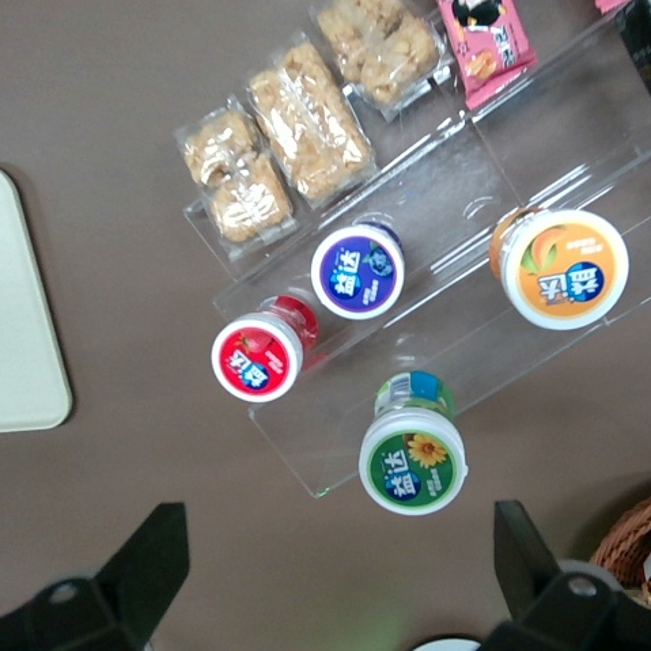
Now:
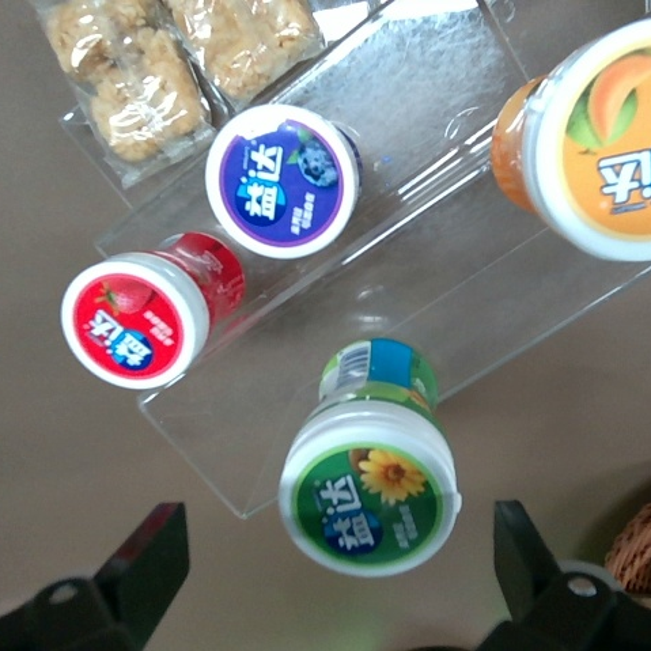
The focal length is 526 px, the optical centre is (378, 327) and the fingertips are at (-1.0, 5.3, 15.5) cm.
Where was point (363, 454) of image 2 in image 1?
[410, 436]
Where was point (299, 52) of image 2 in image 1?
[359, 170]
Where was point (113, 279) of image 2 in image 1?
[247, 330]
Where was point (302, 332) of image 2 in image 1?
[364, 366]
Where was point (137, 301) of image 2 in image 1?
[262, 344]
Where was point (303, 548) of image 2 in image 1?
[373, 496]
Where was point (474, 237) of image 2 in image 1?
[479, 304]
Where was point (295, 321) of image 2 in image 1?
[359, 358]
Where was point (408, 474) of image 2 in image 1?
[436, 449]
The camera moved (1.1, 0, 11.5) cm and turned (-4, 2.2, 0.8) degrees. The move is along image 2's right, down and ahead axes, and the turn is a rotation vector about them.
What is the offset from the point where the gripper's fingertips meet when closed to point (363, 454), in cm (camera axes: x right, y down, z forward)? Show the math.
Same point in image 1: (410, 436)
Lens distortion: small
Corrected for the turn = (410, 436) rotated by (4, -2.2, -0.8) degrees = (391, 398)
Disparity in y = 398 - 454 = -56 px
Pixels from centre = 398 - 327 = 71 px
Depth = (focal length · move down - pixels from centre · move ahead) / disparity = (526 · 0 - 71 · 11.5) / (-56) = (0 - 816.5) / (-56) = -816.5 / (-56) = 14.6 cm
Right of the camera = (x - centre x) · depth / focal length = (363 - 378) · 14.6 / 526 = -0.4 cm
Down from the camera = (y - centre y) · depth / focal length = (454 - 327) · 14.6 / 526 = 3.5 cm
Offset = (right, down, depth) - fingertips = (-0.4, 3.5, 14.6) - (-1.0, 5.3, 15.5) = (0.6, -1.8, -0.9) cm
Between the fingers? no
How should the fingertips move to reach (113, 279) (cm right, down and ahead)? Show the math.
Same point in image 1: (247, 330)
Lens distortion: small
Corrected for the turn = (247, 330) rotated by (4, -2.2, -0.8) degrees = (225, 295)
Disparity in x = 225 - 113 = 112 px
Pixels from centre = 225 - 378 = -153 px
Depth = (focal length · move right - pixels from centre · move ahead) / disparity = (526 · 1.1 - (-153) · 11.5) / 112 = (578.6 - (-1759.5)) / 112 = 2338.1 / 112 = 20.9 cm
Right of the camera = (x - centre x) · depth / focal length = (113 - 378) · 20.9 / 526 = -10.5 cm
Down from the camera = (y - centre y) · depth / focal length = (279 - 327) · 20.9 / 526 = -1.9 cm
Offset = (right, down, depth) - fingertips = (-10.5, -1.9, 20.9) - (-1.0, 5.3, 15.5) = (-9.5, -7.2, 5.4) cm
Between the fingers? no
